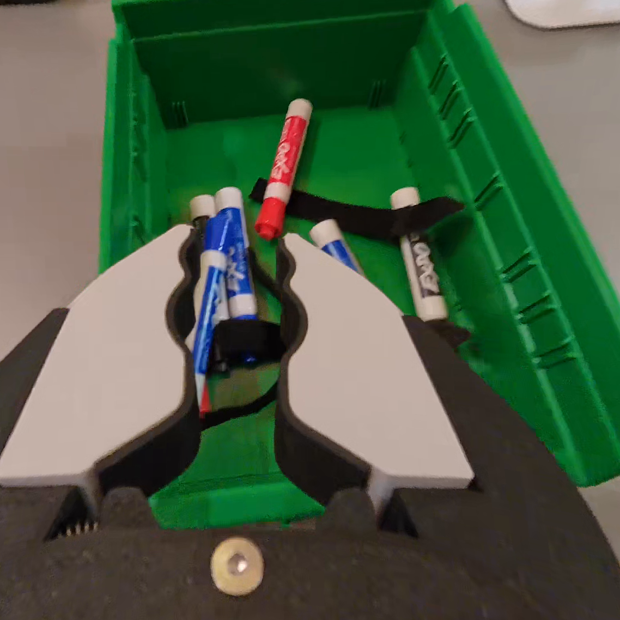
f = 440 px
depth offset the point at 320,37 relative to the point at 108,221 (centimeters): 10
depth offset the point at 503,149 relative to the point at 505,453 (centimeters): 17
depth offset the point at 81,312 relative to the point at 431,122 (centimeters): -21
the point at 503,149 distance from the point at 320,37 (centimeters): 15
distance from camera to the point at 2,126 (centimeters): 31
